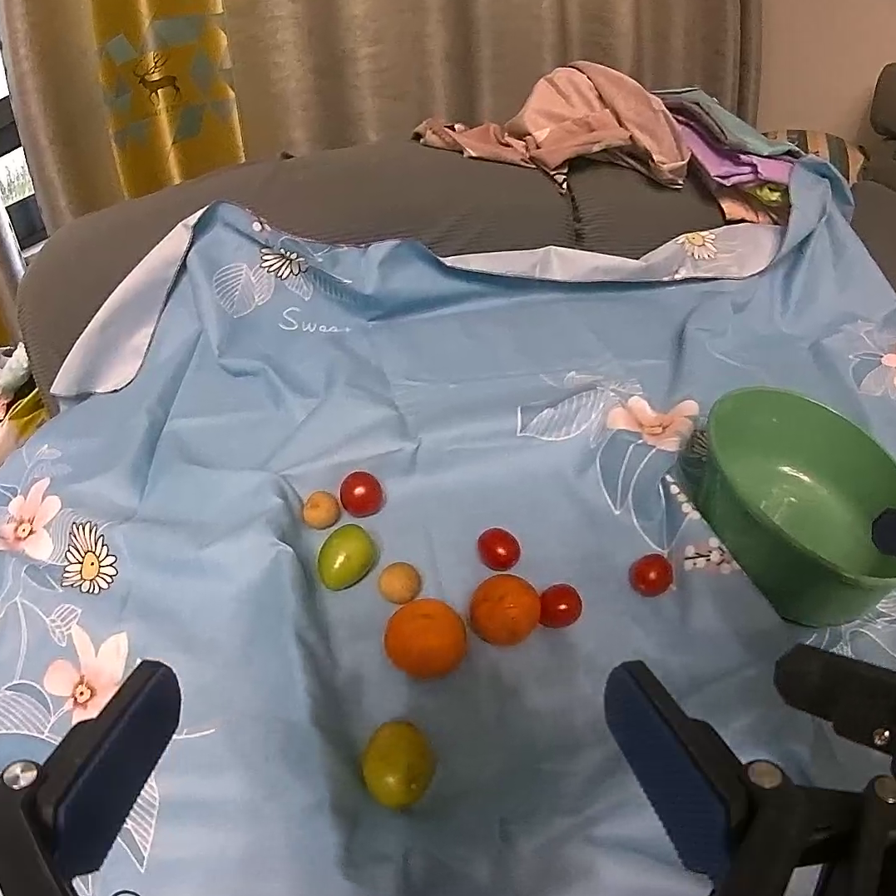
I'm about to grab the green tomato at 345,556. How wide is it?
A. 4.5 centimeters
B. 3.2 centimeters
A
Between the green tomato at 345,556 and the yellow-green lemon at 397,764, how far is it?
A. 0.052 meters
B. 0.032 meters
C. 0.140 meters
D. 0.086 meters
C
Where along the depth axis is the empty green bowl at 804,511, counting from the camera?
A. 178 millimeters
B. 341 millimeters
B
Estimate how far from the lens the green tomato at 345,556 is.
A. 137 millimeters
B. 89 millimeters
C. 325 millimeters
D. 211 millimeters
C
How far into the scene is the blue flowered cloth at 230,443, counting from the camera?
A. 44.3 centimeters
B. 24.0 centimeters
A
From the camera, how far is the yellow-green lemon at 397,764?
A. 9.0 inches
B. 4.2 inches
A
